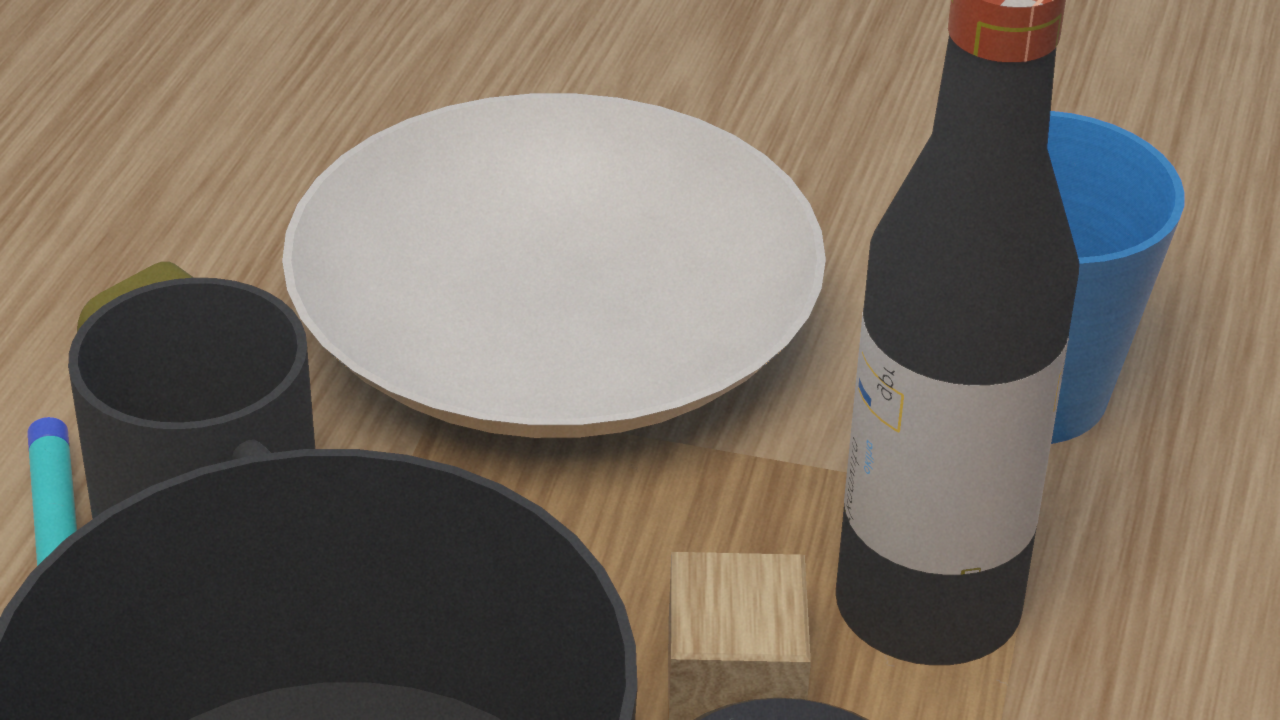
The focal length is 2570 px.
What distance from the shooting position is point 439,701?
78.0 centimetres

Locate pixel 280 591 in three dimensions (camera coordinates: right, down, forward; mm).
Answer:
(-106, 68, 758)

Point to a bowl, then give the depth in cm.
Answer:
[554, 263], 94.6 cm

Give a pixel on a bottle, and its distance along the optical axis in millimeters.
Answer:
[961, 354], 720 millimeters

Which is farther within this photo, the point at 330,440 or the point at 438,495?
the point at 330,440

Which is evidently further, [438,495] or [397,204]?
[397,204]

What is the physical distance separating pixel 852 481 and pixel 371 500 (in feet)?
0.487

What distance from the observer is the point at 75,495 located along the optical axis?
85.4 centimetres

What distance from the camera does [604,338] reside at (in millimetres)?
914

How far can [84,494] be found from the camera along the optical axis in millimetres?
854

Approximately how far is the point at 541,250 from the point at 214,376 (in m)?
0.158

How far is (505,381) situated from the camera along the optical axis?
0.895 metres

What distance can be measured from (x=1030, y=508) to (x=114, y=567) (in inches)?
10.64

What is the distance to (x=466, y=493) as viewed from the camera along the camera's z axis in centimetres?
72.6

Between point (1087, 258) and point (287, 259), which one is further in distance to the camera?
point (287, 259)

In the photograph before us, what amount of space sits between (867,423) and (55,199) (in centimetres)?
37.2

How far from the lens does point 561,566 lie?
71.3cm

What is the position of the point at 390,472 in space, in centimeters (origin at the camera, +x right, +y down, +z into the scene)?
(-7.1, 3.2, 73.1)

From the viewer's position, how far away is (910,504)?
29.98 inches
